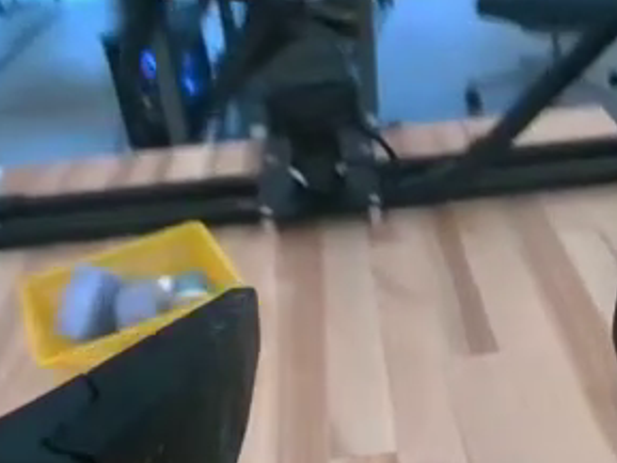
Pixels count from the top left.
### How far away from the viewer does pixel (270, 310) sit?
The camera's distance to pixel (270, 310) comes out to 23.5 in.

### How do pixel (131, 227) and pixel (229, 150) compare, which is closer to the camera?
Between pixel (229, 150) and pixel (131, 227), the nearer to the camera turns out to be pixel (131, 227).

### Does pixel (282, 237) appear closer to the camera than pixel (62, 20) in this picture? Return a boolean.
true

